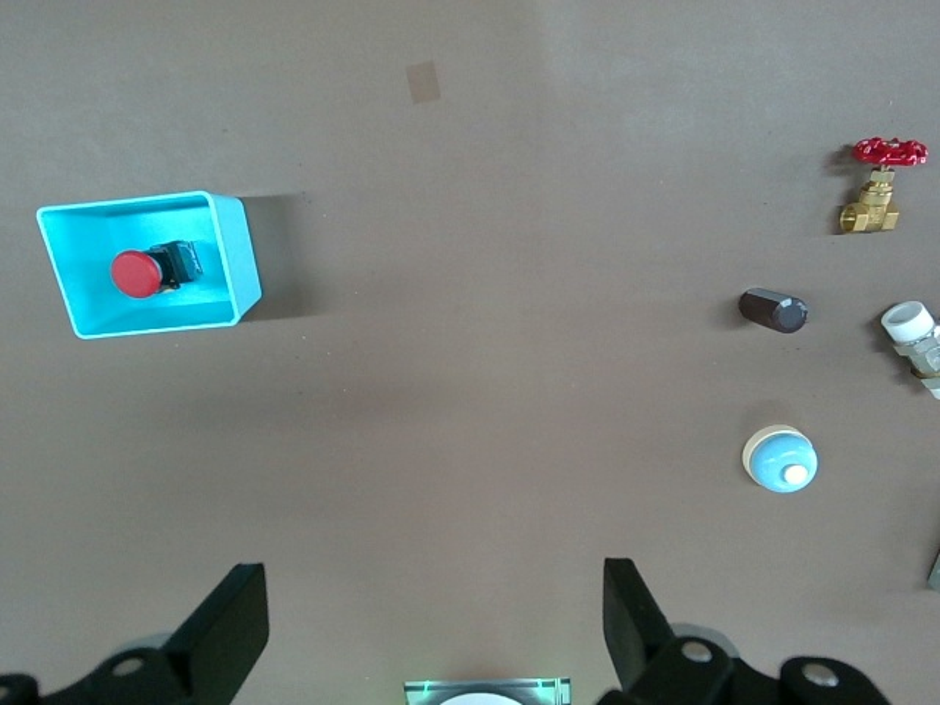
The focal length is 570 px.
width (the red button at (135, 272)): 3.9 centimeters
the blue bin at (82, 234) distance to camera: 47.8 centimeters
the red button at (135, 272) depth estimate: 44.9 centimeters
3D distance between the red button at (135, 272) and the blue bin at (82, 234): 7.8 centimeters
